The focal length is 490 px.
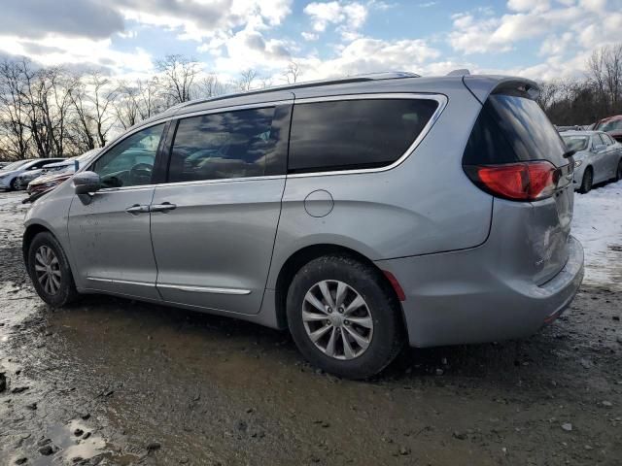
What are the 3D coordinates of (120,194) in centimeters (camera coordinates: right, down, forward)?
(-151, -31, 388)

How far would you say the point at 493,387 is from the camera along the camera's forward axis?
2.83 m

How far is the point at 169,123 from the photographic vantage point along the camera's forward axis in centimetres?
378

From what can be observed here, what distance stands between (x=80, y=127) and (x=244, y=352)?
62141mm

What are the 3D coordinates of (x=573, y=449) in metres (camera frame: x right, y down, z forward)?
(1.21, 1.00, 2.25)

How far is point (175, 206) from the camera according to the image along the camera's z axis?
11.4 feet

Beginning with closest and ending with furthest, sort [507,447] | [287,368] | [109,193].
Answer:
[507,447], [287,368], [109,193]

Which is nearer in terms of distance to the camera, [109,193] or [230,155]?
[230,155]

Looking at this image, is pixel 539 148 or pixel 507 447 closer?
pixel 507 447

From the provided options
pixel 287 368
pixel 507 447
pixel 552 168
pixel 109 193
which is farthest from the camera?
pixel 109 193

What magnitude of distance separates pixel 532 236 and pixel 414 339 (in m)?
0.83

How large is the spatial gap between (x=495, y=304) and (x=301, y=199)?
1.22 meters

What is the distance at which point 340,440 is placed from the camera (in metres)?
2.41

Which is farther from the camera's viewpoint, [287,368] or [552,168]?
[287,368]

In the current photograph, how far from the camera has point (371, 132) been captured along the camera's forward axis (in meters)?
2.82

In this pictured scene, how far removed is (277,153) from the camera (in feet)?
10.3

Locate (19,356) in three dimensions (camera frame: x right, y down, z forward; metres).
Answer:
(-2.14, 0.91, 3.58)

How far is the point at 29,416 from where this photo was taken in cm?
276

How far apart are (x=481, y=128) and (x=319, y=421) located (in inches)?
69.9

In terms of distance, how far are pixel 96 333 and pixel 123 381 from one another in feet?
3.37

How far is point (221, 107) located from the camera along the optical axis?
11.6 ft

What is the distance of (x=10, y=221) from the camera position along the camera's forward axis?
442 inches

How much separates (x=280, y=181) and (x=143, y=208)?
1234 millimetres
